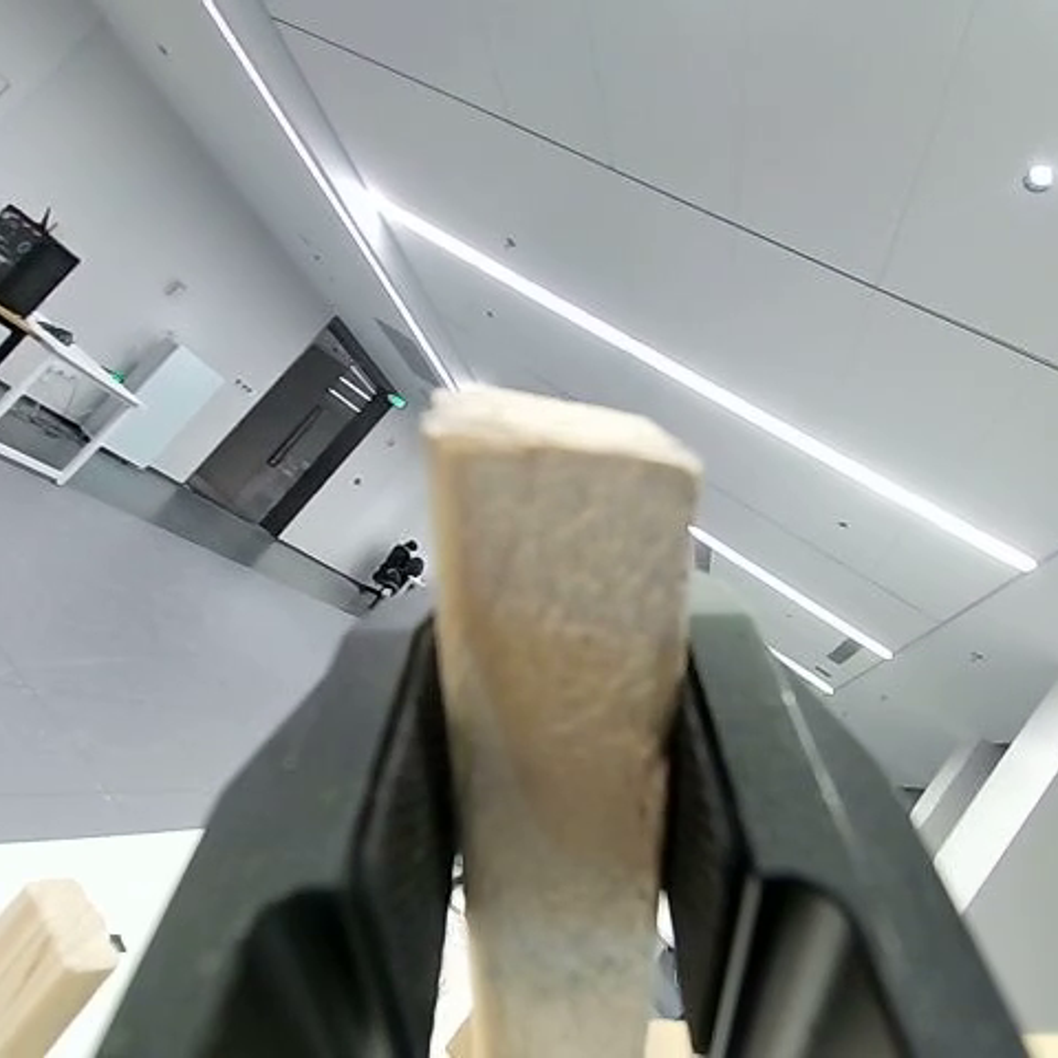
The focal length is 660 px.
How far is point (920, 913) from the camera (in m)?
0.048
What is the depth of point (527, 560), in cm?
6.4
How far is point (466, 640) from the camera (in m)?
0.066
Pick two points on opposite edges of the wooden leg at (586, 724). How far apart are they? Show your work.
Actual span: about 2.3 cm
Opposite edges: (448, 724), (668, 724)
Span in the image = 668 - 448 = 220 px
